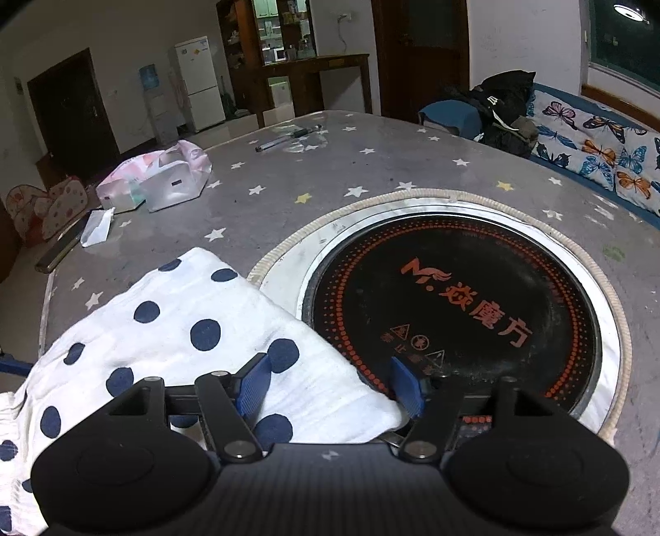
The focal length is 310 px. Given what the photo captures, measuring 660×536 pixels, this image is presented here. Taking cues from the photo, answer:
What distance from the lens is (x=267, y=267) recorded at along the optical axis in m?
0.258

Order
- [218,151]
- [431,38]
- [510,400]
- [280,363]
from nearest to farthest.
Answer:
[510,400], [280,363], [218,151], [431,38]

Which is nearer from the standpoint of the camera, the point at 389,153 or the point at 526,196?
the point at 526,196

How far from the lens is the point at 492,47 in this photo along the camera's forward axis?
1292 mm

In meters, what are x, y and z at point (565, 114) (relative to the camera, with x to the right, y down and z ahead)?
(1.246, -0.905, 1.056)

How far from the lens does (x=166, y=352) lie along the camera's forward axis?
0.467 ft

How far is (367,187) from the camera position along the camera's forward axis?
344 mm

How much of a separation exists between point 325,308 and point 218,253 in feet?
0.421

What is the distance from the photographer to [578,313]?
183 millimetres

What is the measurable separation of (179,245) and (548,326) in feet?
1.161

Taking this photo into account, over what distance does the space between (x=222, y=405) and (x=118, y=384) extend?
9.8 cm

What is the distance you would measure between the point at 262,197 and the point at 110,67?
188.04 inches

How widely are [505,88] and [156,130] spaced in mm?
4355

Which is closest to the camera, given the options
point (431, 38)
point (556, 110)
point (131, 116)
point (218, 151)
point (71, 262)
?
point (71, 262)

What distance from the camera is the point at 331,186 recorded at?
354mm

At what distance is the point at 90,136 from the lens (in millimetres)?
2987

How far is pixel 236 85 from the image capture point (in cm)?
375.5

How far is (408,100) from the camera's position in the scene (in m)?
2.192

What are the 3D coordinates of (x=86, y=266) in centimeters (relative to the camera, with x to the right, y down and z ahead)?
(-31.8, -2.7, 31.2)

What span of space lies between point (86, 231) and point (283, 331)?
41.2cm

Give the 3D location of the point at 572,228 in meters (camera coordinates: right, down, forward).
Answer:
(0.267, -0.064, 0.253)

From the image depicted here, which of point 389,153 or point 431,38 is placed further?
point 431,38

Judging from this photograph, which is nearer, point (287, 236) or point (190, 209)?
point (287, 236)
